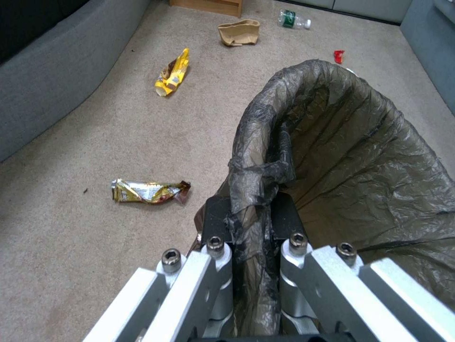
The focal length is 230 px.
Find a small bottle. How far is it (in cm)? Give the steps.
Position in the image: (294, 20)
Opposite edges: (278, 17), (311, 22)
Size in pixels = √((311 - 278)² + (22 - 17)²) = 33 px
Real size ≈ 17.5 cm
Depth = focal length · real size / size in pixels = 230 · 17.5 / 33 = 122.0 cm
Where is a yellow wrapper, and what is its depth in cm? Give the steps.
Position in the image: (173, 74)
Opposite edges: (157, 93), (189, 60)
Size in pixels = √((189 - 157)² + (93 - 60)²) = 46 px
Real size ≈ 16.2 cm
Depth = focal length · real size / size in pixels = 230 · 16.2 / 46 = 81.0 cm
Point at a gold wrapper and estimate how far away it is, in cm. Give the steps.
Position in the image: (149, 191)
Opposite edges: (111, 190), (188, 193)
Size in pixels = √((188 - 111)² + (193 - 190)²) = 77 px
Real size ≈ 18.2 cm
Depth = focal length · real size / size in pixels = 230 · 18.2 / 77 = 54.4 cm
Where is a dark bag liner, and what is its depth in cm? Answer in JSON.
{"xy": [332, 143], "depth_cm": 20.2}
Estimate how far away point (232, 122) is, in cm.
76.4
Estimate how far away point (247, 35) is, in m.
1.052
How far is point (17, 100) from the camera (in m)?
0.565
